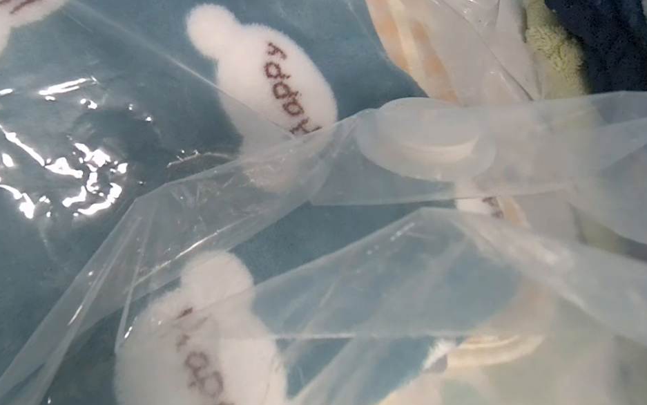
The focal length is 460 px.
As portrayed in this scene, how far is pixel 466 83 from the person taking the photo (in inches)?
13.45

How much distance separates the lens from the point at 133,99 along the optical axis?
0.16 metres

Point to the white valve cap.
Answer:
(430, 142)

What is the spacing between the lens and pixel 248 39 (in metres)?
0.18

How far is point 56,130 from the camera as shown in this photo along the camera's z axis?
5.94 inches

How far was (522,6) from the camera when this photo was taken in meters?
0.41

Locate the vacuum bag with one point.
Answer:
[636, 176]

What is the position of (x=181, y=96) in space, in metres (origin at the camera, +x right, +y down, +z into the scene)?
(-0.054, -0.037, 0.165)

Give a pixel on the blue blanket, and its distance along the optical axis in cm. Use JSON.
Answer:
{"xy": [97, 45], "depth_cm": 15.0}

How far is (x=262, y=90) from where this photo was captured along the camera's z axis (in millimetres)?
182

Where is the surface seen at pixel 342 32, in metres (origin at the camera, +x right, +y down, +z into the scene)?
(0.007, -0.072, 0.209)

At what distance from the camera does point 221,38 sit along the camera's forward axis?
0.576ft

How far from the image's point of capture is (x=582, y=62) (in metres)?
0.37
